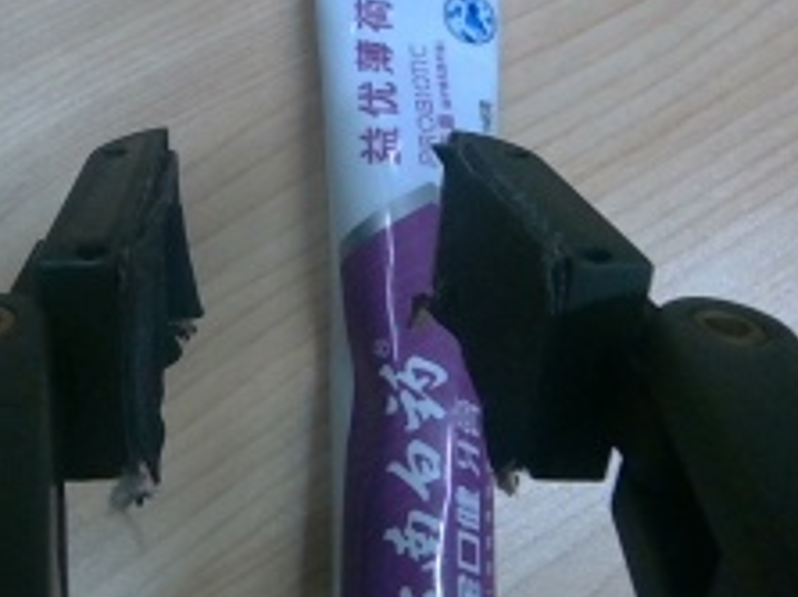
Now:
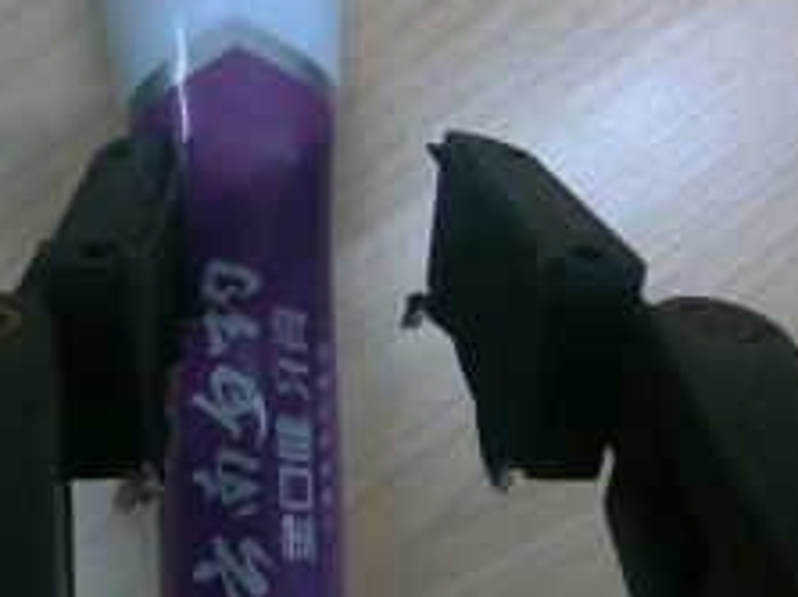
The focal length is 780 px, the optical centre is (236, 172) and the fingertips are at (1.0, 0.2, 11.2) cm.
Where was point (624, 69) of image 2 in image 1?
[700, 253]
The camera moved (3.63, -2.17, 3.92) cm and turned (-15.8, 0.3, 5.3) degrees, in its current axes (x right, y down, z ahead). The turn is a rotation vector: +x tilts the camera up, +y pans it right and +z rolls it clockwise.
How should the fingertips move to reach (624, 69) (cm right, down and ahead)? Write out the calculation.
Match in image 1: (700, 253)
Lens distortion: small
Without the rotation = (700, 253) rotated by (15.8, -0.3, -5.3) degrees = (698, -7)
Disparity in y = -7 - 69 = -76 px
Pixels from centre = -7 - 172 = -179 px
Depth = (focal length × move down - pixels from centre × move ahead) / disparity = (780 × (-2.17) - (-179) × 3.92) / (-76) = (-1692.6 - (-701.68)) / (-76) = -990.92 / (-76) = 13.0 cm
Right of the camera = (x - centre x) × depth / focal length = (624 - 236) × 13.0 / 780 = 6.5 cm
Down from the camera = (y - centre y) × depth / focal length = (69 - 172) × 13.0 / 780 = -1.7 cm
Offset = (right, down, depth) - fingertips = (6.5, -1.7, 13.0) - (1.0, 0.2, 11.2) = (5.5, -1.9, 1.8) cm
Between the fingers? no
